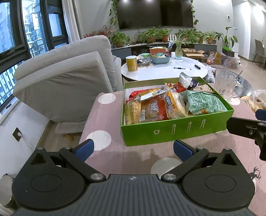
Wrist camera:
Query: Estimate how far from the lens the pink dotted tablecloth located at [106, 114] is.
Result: 15.4 in.
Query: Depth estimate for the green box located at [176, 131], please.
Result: 10.2 in.
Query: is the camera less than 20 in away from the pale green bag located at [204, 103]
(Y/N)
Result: Y.
